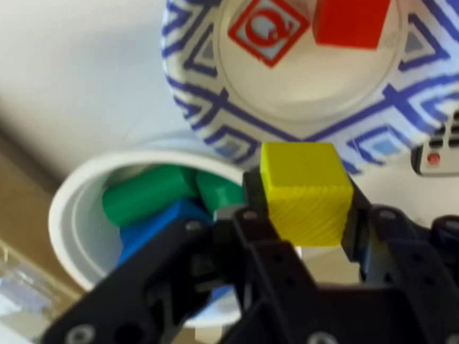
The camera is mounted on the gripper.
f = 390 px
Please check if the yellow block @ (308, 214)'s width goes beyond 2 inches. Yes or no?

No.

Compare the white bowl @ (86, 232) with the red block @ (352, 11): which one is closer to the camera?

The red block.

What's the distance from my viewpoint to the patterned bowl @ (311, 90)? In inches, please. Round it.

About 9 inches.

